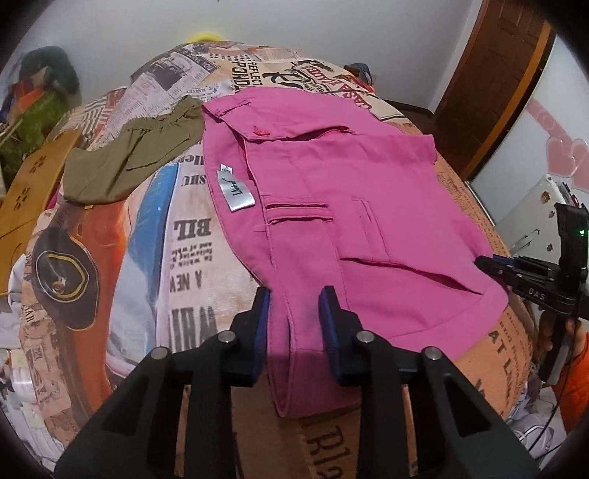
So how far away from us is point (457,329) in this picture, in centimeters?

Point (457,329) has a depth from the camera of 10.9 cm.

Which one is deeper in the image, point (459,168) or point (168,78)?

Depth comparison of point (168,78) and point (459,168): the farther is point (459,168).

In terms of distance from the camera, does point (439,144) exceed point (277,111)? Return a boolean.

True

